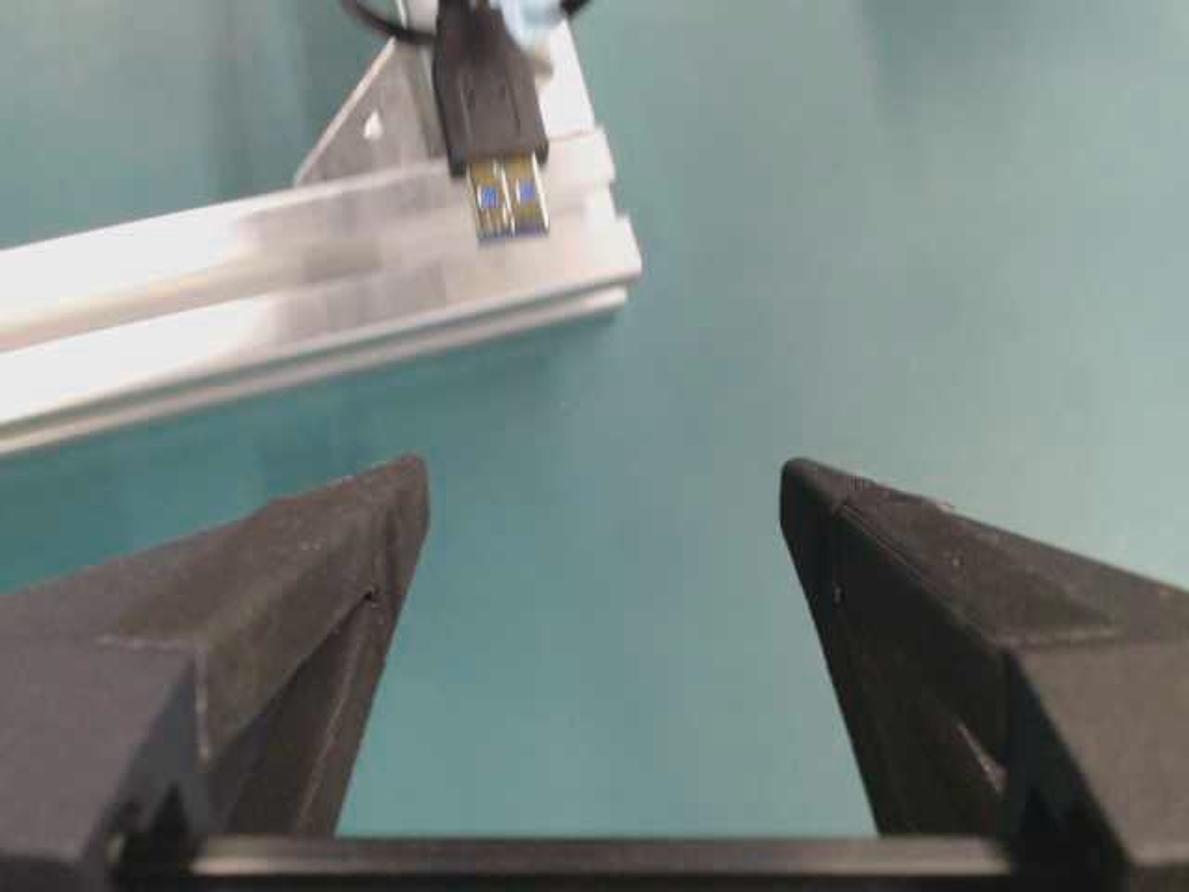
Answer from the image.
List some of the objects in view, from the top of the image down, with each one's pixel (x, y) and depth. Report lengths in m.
1. black USB connector: [485, 90], 0.192 m
2. silver aluminum rail: [378, 257], 0.221 m

